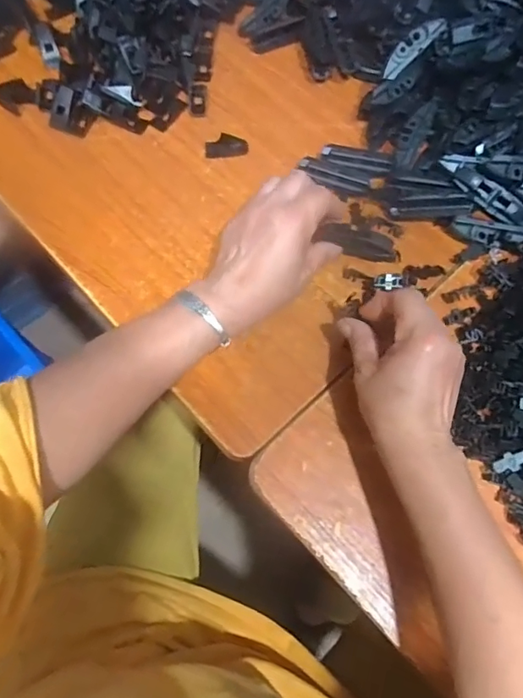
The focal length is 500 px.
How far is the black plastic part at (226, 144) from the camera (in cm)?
49.8
